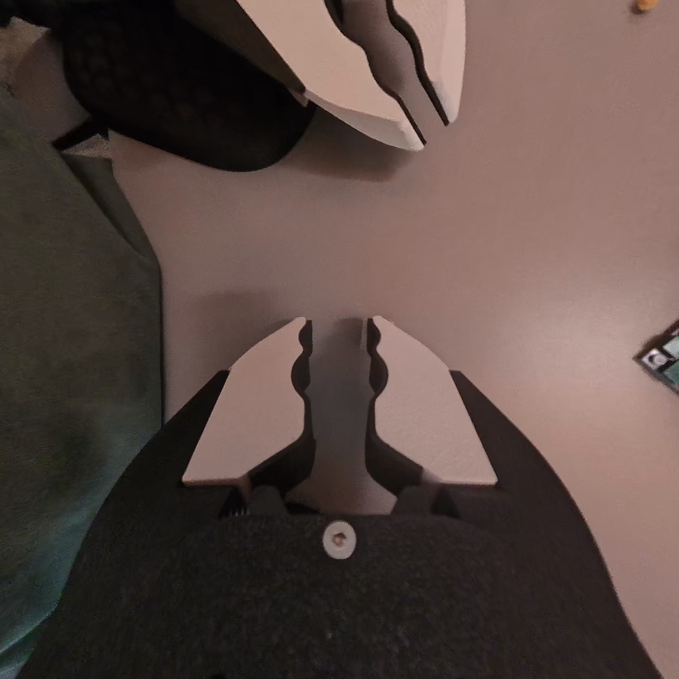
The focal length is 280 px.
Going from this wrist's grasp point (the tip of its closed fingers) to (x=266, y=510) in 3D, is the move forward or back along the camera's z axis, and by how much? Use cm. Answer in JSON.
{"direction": "back", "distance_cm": 8.8}

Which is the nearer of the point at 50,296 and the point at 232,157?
the point at 50,296

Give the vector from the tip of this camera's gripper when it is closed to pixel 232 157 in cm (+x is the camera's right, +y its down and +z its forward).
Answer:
(-6.4, -10.1, 2.7)

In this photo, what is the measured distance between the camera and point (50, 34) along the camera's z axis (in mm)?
239

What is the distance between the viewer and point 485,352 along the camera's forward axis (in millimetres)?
151

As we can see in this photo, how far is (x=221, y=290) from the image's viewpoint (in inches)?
7.30

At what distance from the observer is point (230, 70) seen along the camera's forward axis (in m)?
0.161

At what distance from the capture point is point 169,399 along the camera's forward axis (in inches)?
7.65

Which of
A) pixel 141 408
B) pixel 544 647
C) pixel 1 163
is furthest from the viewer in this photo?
pixel 141 408

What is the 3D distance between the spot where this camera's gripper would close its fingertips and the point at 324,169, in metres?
0.097

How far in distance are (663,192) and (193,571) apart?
223 mm

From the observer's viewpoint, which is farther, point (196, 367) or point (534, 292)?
point (196, 367)

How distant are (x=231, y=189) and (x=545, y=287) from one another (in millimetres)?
192

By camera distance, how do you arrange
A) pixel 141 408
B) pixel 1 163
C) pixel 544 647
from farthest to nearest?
1. pixel 141 408
2. pixel 1 163
3. pixel 544 647

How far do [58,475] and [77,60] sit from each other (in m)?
0.253

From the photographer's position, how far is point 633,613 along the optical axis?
5.39 inches

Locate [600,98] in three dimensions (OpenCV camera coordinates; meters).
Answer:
(0.127, -0.117, 0.139)

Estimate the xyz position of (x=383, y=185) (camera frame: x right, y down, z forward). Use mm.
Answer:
(25, -88, 162)

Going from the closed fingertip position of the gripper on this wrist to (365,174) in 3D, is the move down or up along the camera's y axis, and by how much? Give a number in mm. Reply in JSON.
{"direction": "up", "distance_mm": 87}

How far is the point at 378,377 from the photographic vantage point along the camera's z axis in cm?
10.2

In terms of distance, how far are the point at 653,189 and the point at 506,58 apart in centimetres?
9.8

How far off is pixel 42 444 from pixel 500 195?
0.834 ft

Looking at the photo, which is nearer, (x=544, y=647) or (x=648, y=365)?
(x=544, y=647)

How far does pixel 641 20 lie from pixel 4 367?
0.329m

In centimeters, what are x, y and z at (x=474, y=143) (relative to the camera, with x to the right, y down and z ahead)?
(7.2, -10.4, 15.2)

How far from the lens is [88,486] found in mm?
154

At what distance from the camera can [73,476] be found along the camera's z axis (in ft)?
0.477
